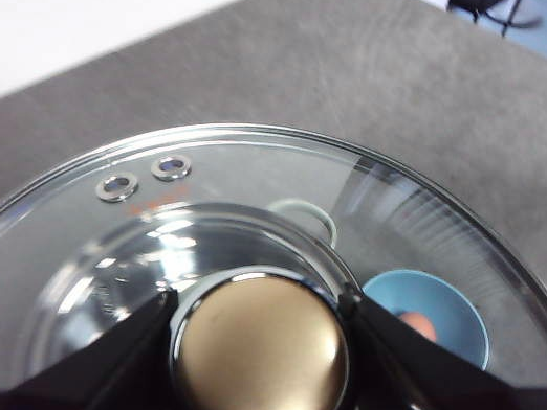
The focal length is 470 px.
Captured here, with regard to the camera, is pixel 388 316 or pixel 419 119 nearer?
pixel 388 316

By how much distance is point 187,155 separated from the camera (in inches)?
7.82

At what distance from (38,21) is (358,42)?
499 mm

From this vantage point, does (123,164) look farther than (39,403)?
Yes

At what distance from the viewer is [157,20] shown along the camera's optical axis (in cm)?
80.1

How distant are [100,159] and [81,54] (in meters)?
0.630

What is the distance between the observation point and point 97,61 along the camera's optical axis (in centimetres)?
74.6

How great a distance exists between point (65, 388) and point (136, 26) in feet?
2.609

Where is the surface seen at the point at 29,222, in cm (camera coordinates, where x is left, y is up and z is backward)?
(8.9, -0.6, -17.2)

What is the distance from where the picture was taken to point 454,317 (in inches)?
17.71

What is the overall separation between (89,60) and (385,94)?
1.518 feet

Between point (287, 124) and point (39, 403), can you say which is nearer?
point (39, 403)

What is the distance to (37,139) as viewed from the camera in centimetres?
62.1

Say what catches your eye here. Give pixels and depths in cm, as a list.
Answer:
- tabletop [356,69]: 76.5 cm

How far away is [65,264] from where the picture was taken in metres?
0.168

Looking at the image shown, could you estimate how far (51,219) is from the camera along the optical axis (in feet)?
0.572

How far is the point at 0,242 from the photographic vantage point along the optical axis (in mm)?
167

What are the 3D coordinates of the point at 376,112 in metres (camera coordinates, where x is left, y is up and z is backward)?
(-0.150, 0.135, -0.697)
